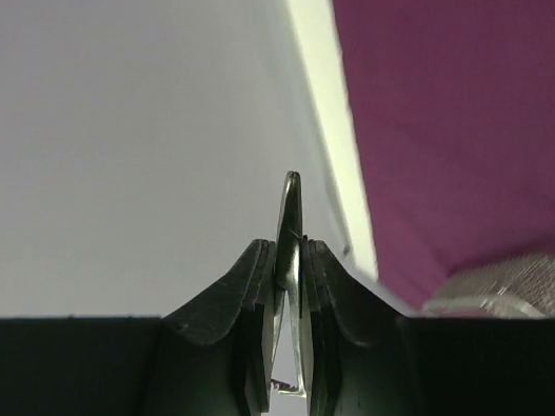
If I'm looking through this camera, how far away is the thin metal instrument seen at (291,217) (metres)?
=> Seen from the camera, the thin metal instrument seen at (291,217) lies at a depth of 0.132 metres.
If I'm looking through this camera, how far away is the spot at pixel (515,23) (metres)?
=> Seen from the camera, the spot at pixel (515,23) lies at a depth of 0.236 metres.
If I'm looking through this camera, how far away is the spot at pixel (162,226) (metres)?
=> Seen from the camera, the spot at pixel (162,226) lies at a depth of 0.512 metres.
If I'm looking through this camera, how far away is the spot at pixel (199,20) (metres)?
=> Seen from the camera, the spot at pixel (199,20) lies at a depth of 0.394 metres.
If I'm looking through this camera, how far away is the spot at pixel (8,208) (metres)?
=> Seen from the camera, the spot at pixel (8,208) lies at a depth of 0.363 metres.
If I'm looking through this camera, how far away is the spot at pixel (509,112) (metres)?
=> Seen from the camera, the spot at pixel (509,112) lies at a depth of 0.291 metres.
